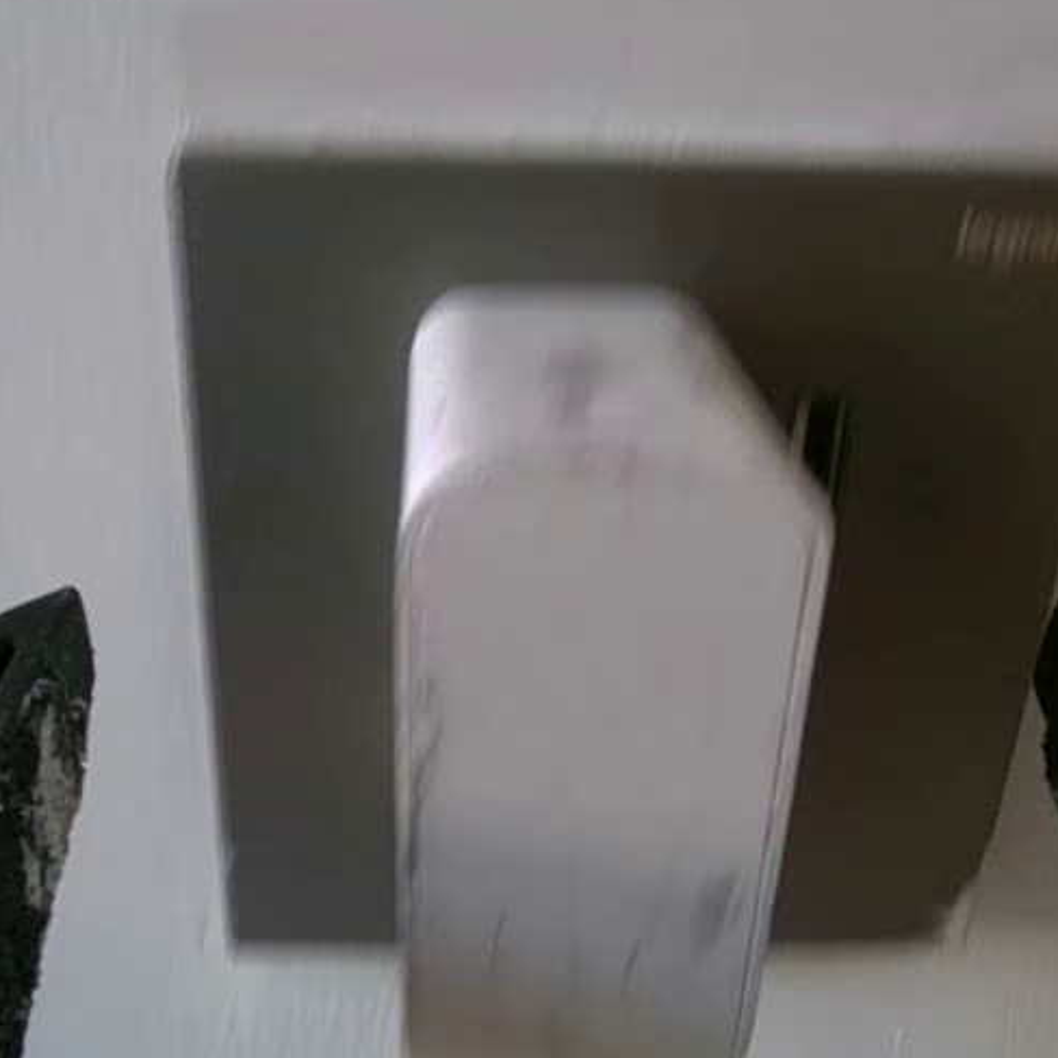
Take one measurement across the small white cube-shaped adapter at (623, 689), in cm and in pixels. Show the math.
Actual size ≈ 2.9 cm
Edge pixels: (397, 689), (807, 689)
Apparent size = 807 - 397 = 410 px
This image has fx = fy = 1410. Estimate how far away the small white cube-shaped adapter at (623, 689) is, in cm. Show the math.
Depth = focal length * actual size / apparent size = 1410 * 2.9 / 410 = 10.0 cm
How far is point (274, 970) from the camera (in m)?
0.18
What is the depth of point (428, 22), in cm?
12.6
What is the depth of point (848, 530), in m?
0.14
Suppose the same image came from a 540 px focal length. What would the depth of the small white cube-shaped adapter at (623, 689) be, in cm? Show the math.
Depth = focal length * actual size / apparent size = 540 * 2.9 / 410 = 3.8 cm
